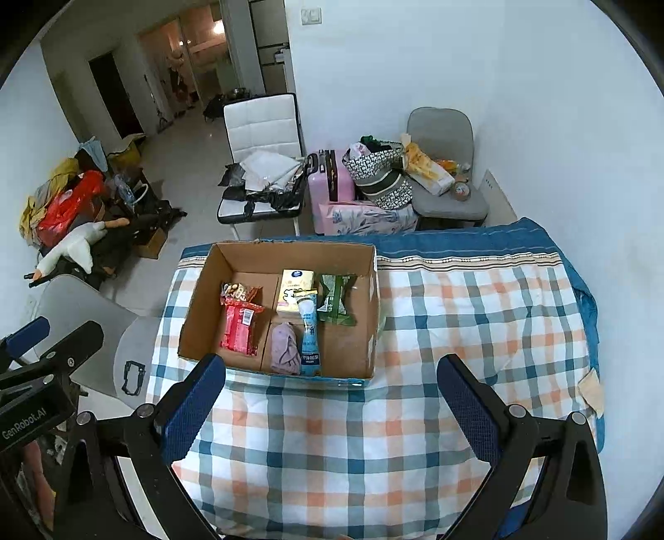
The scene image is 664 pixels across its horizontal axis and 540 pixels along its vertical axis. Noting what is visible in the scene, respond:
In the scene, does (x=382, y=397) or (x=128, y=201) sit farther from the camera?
(x=128, y=201)

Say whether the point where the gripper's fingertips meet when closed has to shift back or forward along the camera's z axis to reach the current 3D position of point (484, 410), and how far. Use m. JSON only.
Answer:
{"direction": "back", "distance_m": 0.063}

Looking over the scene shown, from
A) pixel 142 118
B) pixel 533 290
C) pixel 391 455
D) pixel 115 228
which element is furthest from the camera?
pixel 142 118

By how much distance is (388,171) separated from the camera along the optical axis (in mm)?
1257

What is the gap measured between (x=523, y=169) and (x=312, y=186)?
1.032 metres

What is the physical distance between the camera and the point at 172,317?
585 millimetres

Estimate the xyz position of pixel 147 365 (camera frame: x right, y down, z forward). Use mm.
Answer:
(-770, 357, 829)

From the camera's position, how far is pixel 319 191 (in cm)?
132.1

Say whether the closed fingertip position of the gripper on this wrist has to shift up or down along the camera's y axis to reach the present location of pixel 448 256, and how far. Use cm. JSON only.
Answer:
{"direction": "up", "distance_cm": 10.2}

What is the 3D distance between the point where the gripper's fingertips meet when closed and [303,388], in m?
0.404

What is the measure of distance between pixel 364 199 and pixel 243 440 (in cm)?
131.2

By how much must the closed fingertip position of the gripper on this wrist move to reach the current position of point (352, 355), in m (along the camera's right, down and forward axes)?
(0.045, 0.122, 0.394)

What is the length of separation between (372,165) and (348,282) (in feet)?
2.841

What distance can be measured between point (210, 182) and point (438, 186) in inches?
78.67

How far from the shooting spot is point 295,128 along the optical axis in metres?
1.175

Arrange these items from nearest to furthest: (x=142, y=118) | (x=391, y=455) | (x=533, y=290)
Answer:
(x=391, y=455)
(x=533, y=290)
(x=142, y=118)

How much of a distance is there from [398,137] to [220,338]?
4.169ft

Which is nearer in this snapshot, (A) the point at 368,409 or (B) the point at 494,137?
(A) the point at 368,409

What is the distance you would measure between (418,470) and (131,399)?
43.21 inches

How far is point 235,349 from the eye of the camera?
51.3cm

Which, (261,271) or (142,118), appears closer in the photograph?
(261,271)

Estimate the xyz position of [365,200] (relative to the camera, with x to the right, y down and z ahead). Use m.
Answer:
(0.201, -0.452, 1.393)

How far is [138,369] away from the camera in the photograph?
81.9 centimetres

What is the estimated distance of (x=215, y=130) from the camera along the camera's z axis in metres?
2.747

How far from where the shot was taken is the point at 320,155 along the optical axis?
4.405 ft

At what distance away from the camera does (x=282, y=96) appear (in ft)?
3.328

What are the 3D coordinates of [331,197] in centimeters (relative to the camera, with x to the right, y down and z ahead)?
(0.8, -45.6, 135.7)
